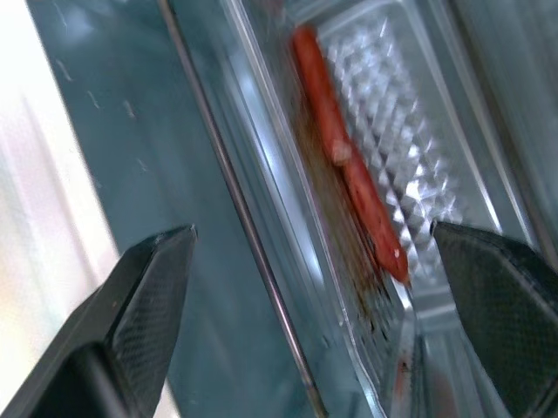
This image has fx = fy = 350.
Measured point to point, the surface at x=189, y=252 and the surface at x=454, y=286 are 0.07 metres apart.
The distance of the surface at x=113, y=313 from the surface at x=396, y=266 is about 0.24 metres.
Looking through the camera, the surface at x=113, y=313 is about 0.06 metres away.
